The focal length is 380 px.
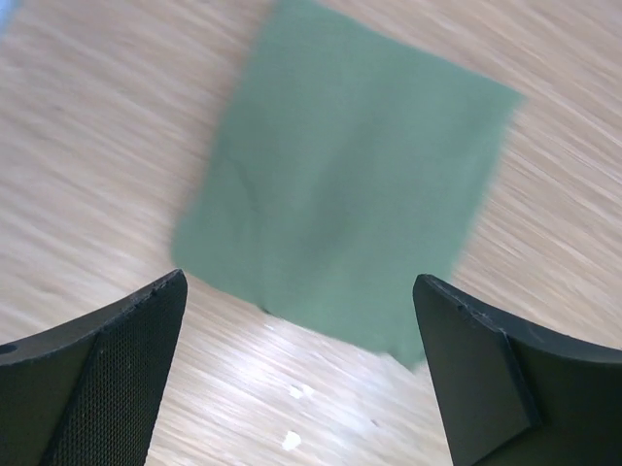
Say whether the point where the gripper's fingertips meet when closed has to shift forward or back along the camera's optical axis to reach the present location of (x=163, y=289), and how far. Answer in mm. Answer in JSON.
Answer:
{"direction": "back", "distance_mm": 26}

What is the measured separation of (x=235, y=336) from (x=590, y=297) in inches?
12.43

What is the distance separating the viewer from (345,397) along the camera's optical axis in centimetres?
31.9

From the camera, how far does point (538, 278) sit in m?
0.33

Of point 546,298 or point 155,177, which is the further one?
point 546,298

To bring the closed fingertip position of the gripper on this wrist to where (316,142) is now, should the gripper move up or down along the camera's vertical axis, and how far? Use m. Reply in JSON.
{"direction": "up", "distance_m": 0.093}

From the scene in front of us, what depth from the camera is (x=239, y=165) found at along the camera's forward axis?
300 millimetres

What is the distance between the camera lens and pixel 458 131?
1.048 feet

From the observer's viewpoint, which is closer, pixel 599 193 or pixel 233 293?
pixel 233 293

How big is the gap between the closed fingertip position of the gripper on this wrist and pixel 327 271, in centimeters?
16.4

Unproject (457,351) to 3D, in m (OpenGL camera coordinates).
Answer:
(0.042, -0.033, -0.109)

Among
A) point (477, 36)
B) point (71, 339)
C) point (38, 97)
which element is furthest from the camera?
point (477, 36)

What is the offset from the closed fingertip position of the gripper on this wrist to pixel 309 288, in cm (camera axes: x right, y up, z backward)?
(0.1, -2.5, -16.2)

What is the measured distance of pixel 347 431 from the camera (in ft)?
1.05

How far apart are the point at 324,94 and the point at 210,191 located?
11.9cm

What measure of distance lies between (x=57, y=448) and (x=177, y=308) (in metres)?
0.07

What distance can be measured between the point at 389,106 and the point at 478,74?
8.3 centimetres

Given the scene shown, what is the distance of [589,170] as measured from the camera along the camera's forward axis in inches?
13.19

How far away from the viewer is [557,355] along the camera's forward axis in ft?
0.22

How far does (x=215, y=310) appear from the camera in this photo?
0.30 m

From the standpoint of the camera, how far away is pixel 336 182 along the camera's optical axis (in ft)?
1.02

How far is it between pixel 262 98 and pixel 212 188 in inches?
3.21

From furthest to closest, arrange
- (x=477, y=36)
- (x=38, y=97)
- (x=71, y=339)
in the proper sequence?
(x=477, y=36)
(x=38, y=97)
(x=71, y=339)

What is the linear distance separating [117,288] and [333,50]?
25.4 centimetres

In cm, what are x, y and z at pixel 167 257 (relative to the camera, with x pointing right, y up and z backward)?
(-11.3, -1.8, -29.8)

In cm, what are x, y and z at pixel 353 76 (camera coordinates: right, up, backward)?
(3.3, 12.9, -30.7)

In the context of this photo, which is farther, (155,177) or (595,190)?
(595,190)
